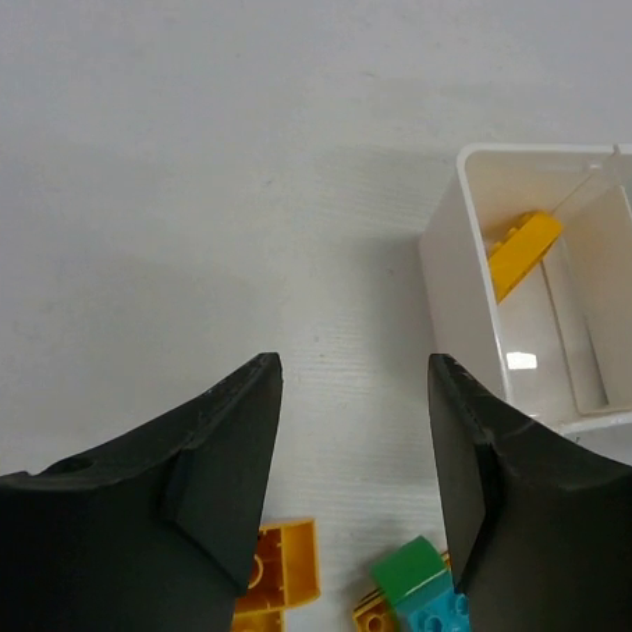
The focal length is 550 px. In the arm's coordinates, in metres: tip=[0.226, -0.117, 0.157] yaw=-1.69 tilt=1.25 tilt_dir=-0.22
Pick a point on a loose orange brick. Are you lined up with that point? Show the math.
Loose orange brick: pixel (276, 563)
Where the gripper would land if lowered vertically: (296, 431)
Error right in the picture: about -0.013 m
Error up in the picture: about -0.058 m
Picture right, in the arm's axes = (cos(yaw), sin(yaw)) = (cos(-1.69), sin(-1.69)) = (-0.119, -0.993)
Picture up, in the arm's axes = (-sin(yaw), cos(yaw)) = (0.993, -0.119)
Move = error right * picture right + error up * picture up = -0.013 * (-0.119, -0.993) + (-0.058) * (0.993, -0.119) = (-0.056, 0.020) m
Goal = tip + move = (0.226, -0.117) + (-0.056, 0.020) = (0.170, -0.097) m
Distance to move = sqrt((-0.056)^2 + 0.020^2) = 0.059 m
Lined up (within 0.02 m)? 0.059 >= 0.02, so no
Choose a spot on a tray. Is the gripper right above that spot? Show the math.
Tray: pixel (443, 242)
Where the gripper would land if lowered vertically: (296, 431)
Error right in the picture: about 0.069 m
Error up in the picture: about 0.097 m
Picture right, in the arm's axes = (cos(yaw), sin(yaw)) = (cos(-1.69), sin(-1.69)) = (-0.119, -0.993)
Picture up, in the arm's axes = (-sin(yaw), cos(yaw)) = (0.993, -0.119)
Move = error right * picture right + error up * picture up = 0.069 * (-0.119, -0.993) + 0.097 * (0.993, -0.119) = (0.088, -0.080) m
Goal = tip + move = (0.226, -0.117) + (0.088, -0.080) = (0.314, -0.197) m
Distance to move = sqrt(0.088^2 + (-0.080)^2) = 0.119 m
Lined up (within 0.02 m)? 0.119 >= 0.02, so no
